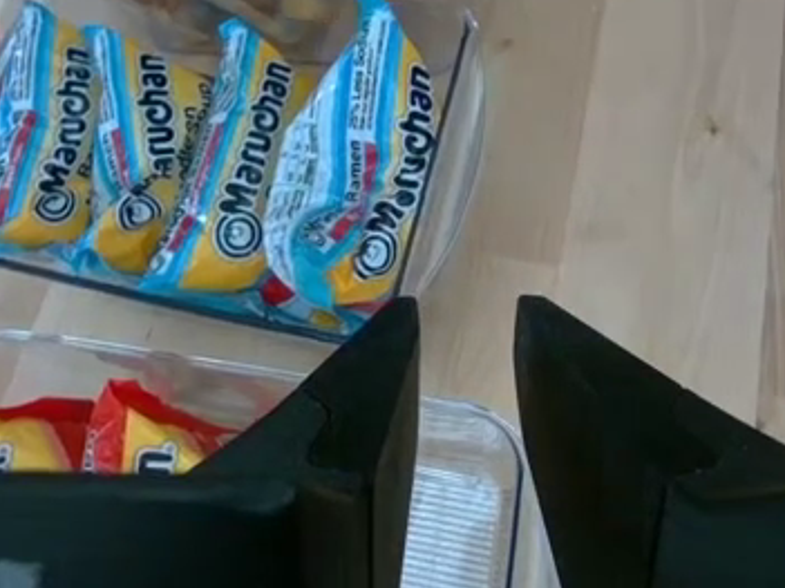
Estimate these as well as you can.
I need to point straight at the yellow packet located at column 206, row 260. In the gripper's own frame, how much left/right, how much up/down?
0.090 metres to the left, 0.073 metres down

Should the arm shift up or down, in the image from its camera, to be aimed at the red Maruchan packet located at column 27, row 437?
down

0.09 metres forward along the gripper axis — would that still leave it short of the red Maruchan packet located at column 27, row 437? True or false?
true

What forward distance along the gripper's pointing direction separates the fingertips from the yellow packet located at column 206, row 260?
0.180 metres

